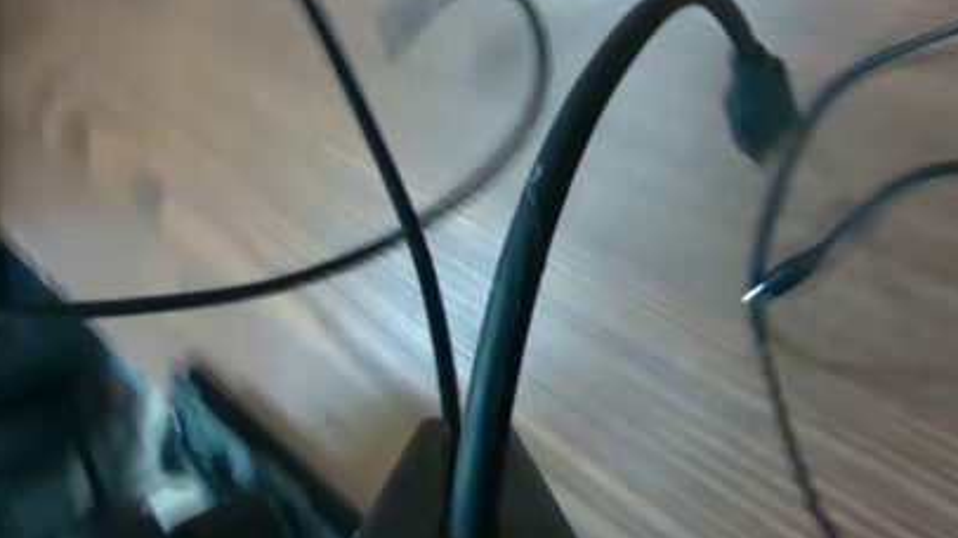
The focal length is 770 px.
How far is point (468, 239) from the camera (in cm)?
38.5
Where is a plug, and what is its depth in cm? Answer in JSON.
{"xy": [763, 102], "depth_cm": 28.3}
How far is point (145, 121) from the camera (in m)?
0.58
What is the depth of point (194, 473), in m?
0.53
